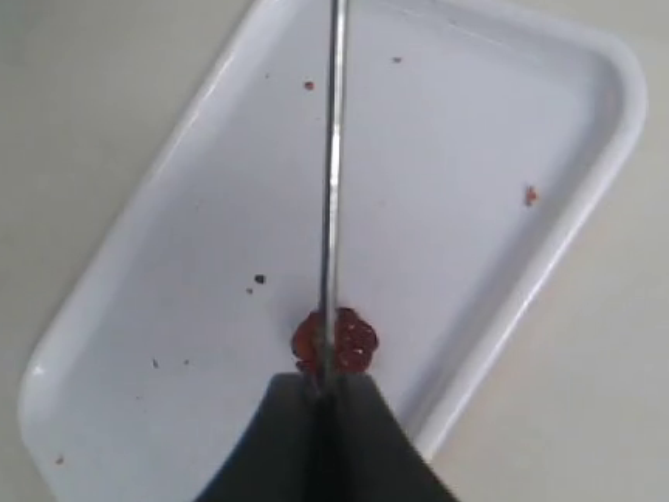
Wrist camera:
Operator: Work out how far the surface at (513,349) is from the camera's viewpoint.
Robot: It's roughly 23.4cm from the lens.
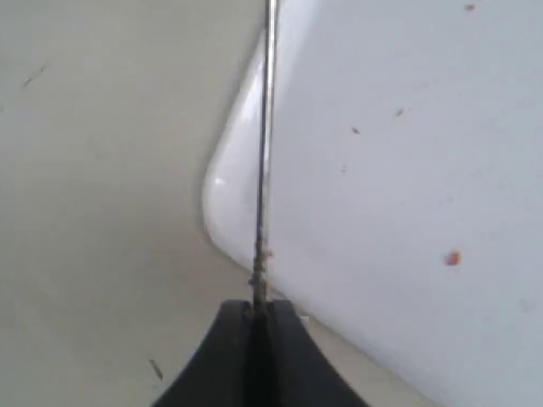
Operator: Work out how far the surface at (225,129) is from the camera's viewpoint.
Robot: It's roughly 24.9cm from the lens.
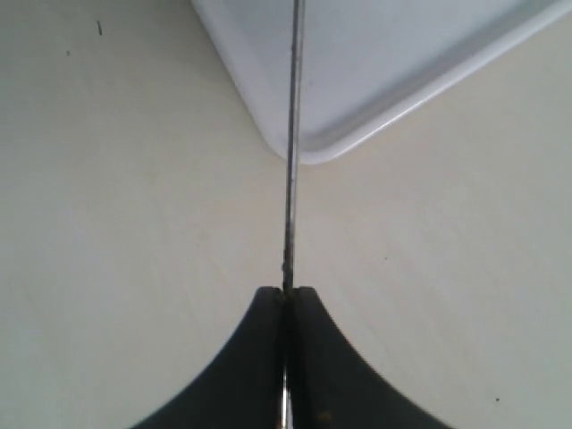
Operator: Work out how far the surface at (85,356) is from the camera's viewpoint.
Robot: It's roughly 27.1cm from the lens.
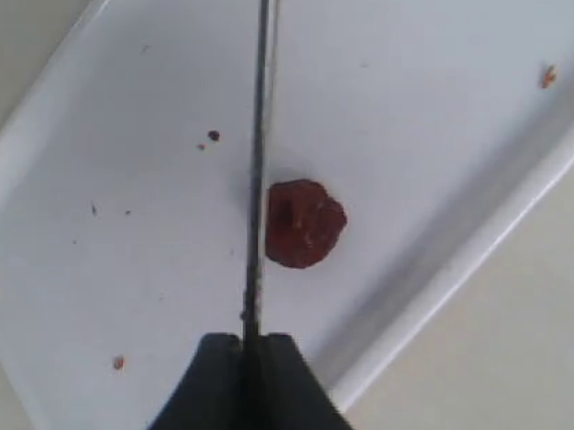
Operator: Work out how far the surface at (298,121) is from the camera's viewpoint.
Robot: It's roughly 22.7cm from the lens.
